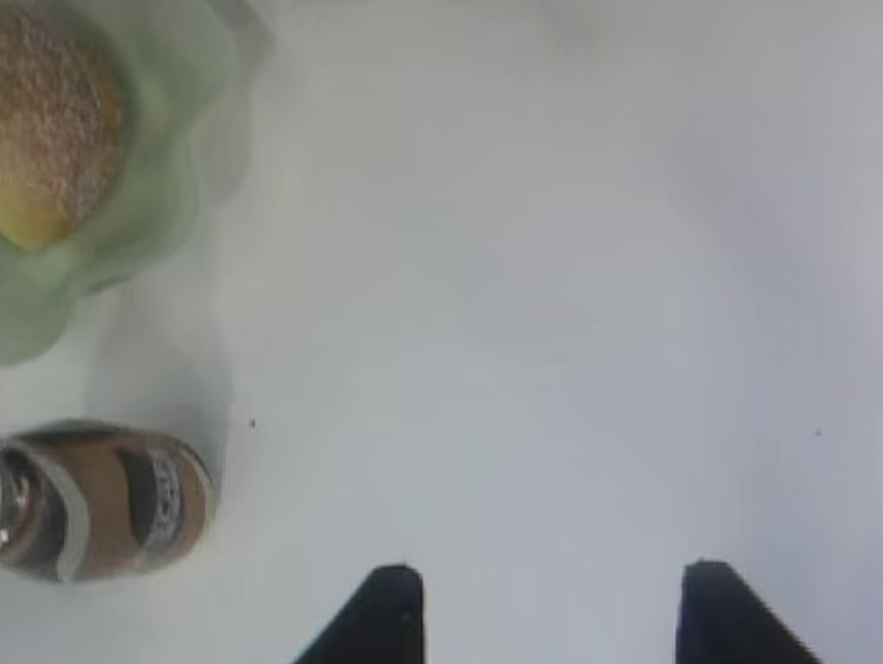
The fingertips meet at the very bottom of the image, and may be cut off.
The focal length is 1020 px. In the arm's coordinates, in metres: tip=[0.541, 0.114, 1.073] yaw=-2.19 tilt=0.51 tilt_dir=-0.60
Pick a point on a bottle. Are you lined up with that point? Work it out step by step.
Bottle: at (77, 501)
Where the gripper would land: (544, 551)
Error right in the picture: about -0.142 m
Error up in the picture: about 0.017 m
Picture right, in the arm's axes = (cos(yaw), sin(yaw)) = (cos(-2.19), sin(-2.19)) = (-0.580, -0.814)
Picture up, in the arm's axes = (-sin(yaw), cos(yaw)) = (0.814, -0.580)
Move = error right * picture right + error up * picture up = -0.142 * (-0.580, -0.814) + 0.017 * (0.814, -0.580) = (0.096, 0.106) m
Target = tip + move = (0.541, 0.114) + (0.096, 0.106) = (0.637, 0.220) m
Length of the move = sqrt(0.096^2 + 0.106^2) = 0.143 m
Lined up (within 0.02 m)? 0.143 >= 0.02, so no
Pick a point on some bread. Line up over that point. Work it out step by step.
Bread: at (21, 96)
Where the gripper would land: (544, 551)
Error right in the picture: about -0.196 m
Error up in the picture: about 0.166 m
Picture right, in the arm's axes = (cos(yaw), sin(yaw)) = (cos(-2.19), sin(-2.19)) = (-0.580, -0.814)
Picture up, in the arm's axes = (-sin(yaw), cos(yaw)) = (0.814, -0.580)
Move = error right * picture right + error up * picture up = -0.196 * (-0.580, -0.814) + 0.166 * (0.814, -0.580) = (0.249, 0.063) m
Target = tip + move = (0.541, 0.114) + (0.249, 0.063) = (0.790, 0.177) m
Length of the move = sqrt(0.249^2 + 0.063^2) = 0.257 m
Lined up before the move (within 0.02 m)? 0.257 >= 0.02, so no
